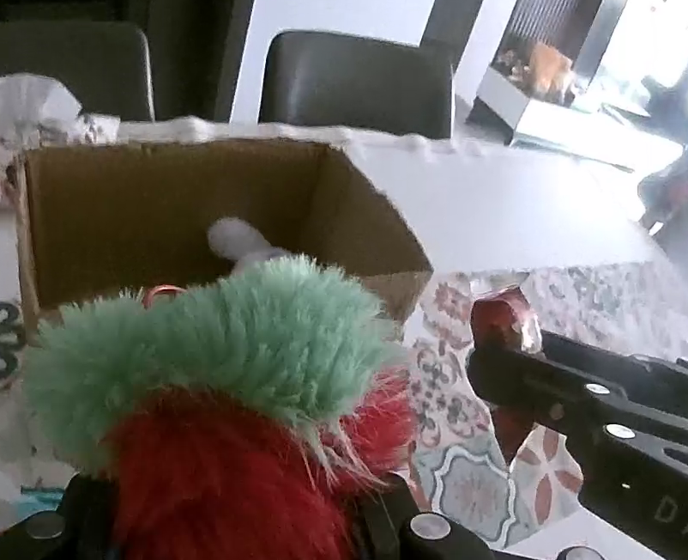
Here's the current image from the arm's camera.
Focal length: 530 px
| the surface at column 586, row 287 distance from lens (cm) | 67.8 |
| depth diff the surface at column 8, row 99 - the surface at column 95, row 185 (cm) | 8.8 |
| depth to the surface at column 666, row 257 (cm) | 87.9 |
